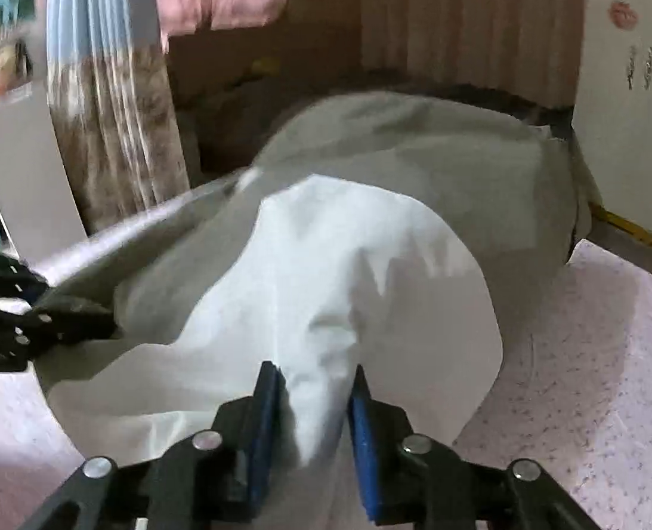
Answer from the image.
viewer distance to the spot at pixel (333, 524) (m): 0.1
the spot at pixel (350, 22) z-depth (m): 3.1
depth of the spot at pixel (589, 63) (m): 1.6
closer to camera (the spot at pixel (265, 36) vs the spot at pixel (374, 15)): spot at pixel (265, 36)
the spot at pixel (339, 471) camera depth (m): 0.1
